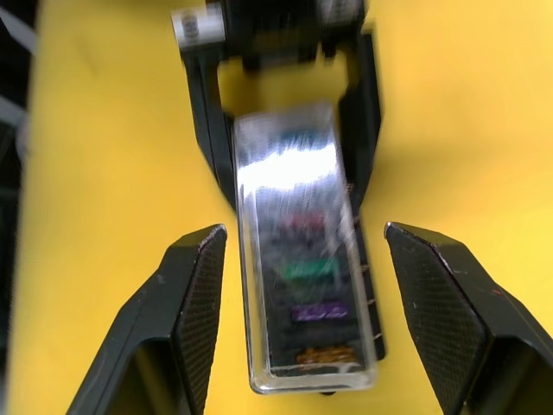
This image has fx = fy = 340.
<question>What is the distance between the camera and the spot at pixel 26,264? Reply in plain English.</question>
<answer>The depth is 163 mm.</answer>
<question>What's the 3D distance the spot at pixel 261,384 to the spot at pixel 340,316? Reply in plain English.</question>
<answer>Looks like 33 mm.</answer>
<question>Along the viewing direction, how far away is the spot at pixel 269,132? Reply in plain English.</question>
<answer>It's 129 mm away.</answer>
<question>Give an estimate of the distance between the spot at pixel 26,264 and the spot at pixel 269,132. Reply in plain English.</question>
<answer>I get 137 mm.</answer>
<question>Which is the more distant of the spot at pixel 475,296 and the spot at pixel 343,328? Reply in plain English.</question>
<answer>My answer is the spot at pixel 343,328.</answer>
